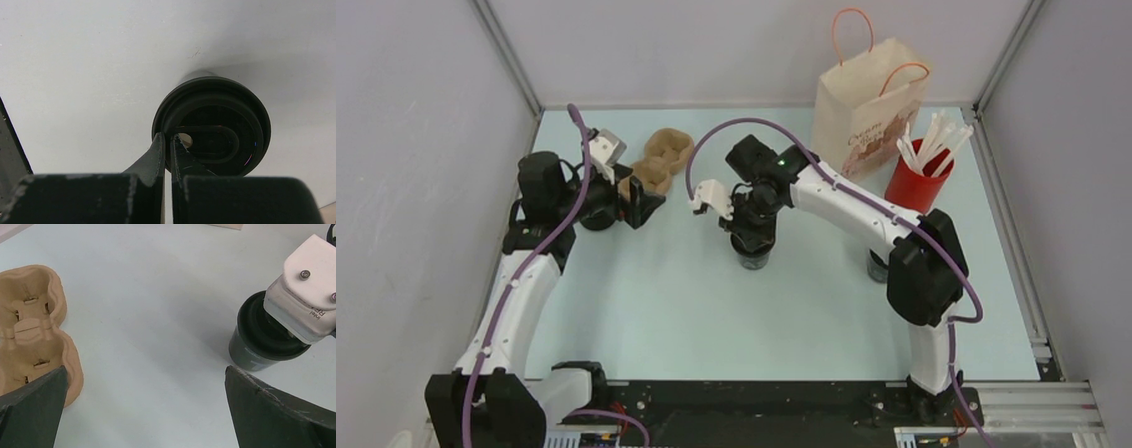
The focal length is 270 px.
Q1. Is the takeout coffee at (254, 343) to the gripper's left or to its right? Answer in a sentence.
A1. The answer is right.

Q2. Robot self-check: advance 0.05m in gripper direction; still short of the takeout coffee at (254, 343)?
A2. Yes

